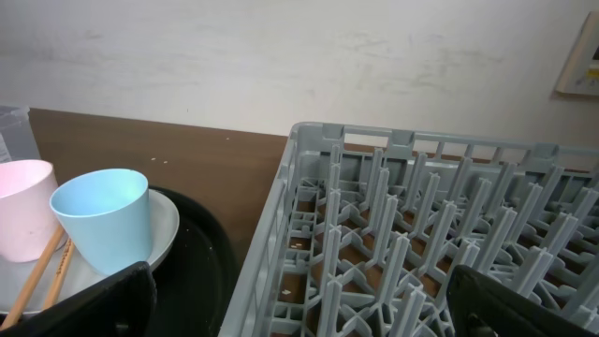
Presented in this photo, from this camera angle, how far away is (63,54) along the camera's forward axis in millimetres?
641

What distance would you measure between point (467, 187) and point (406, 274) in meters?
0.213

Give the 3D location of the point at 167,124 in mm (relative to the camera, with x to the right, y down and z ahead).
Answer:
(-288, -97, 674)

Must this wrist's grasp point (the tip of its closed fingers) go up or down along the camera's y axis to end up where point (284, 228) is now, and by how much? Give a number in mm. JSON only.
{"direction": "down", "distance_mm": 26}

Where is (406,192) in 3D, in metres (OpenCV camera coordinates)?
(0.153, 0.034, 0.423)

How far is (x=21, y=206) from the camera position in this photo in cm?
27.1

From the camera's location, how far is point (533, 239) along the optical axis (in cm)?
36.6

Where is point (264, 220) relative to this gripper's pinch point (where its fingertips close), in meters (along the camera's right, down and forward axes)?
(-0.025, 0.006, 0.140)

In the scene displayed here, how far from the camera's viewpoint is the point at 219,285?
0.971ft

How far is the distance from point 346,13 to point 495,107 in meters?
0.320

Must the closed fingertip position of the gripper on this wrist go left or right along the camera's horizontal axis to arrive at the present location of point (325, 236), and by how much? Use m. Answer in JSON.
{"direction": "right", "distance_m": 0.032}

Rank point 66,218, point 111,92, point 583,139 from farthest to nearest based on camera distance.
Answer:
point 111,92
point 583,139
point 66,218

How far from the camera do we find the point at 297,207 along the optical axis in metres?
0.411

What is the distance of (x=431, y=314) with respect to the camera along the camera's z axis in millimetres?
262

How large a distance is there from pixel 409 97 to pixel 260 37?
300 mm

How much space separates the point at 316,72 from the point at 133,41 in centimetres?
37.3

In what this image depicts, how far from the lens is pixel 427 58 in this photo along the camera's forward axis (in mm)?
533

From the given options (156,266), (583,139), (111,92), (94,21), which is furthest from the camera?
(111,92)

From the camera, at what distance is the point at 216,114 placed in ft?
2.132

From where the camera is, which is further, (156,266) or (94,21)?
(94,21)

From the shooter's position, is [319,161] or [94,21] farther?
[94,21]

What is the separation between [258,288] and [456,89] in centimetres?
51.7

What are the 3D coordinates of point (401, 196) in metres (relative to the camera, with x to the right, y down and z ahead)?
(0.154, 0.042, 0.444)

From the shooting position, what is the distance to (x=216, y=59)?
0.594 metres

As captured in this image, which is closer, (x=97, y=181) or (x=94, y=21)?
(x=97, y=181)

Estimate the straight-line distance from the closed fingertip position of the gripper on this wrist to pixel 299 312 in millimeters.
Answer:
190

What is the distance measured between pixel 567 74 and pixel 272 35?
19.97 inches
